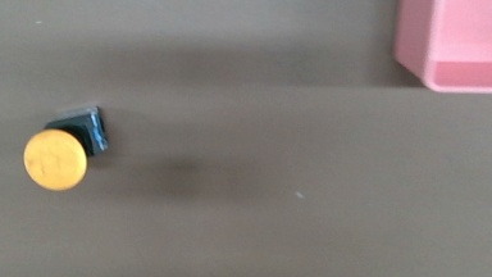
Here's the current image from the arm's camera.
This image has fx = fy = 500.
I'm curious how wide the yellow button is. Answer in a sentence. The physical width of the yellow button comes out to 3.8 cm.
Let me know the depth of the yellow button. Answer in a sentence. Measured from the camera, the yellow button is 30.4 cm away.
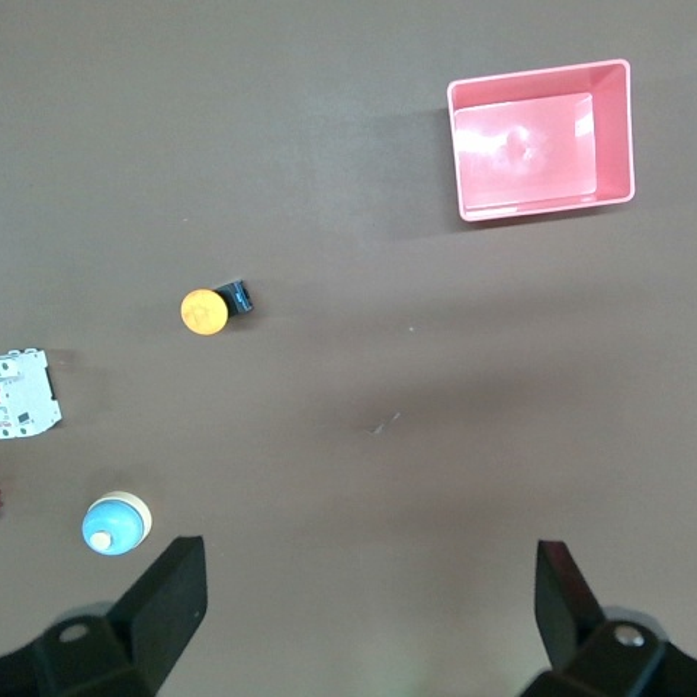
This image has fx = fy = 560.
I'm curious how wide the pink box is. Answer in a sentence. The physical width of the pink box comes out to 15.1 cm.
Let me know the depth of the yellow button. Answer in a sentence. Measured from the camera, the yellow button is 46.9 cm away.
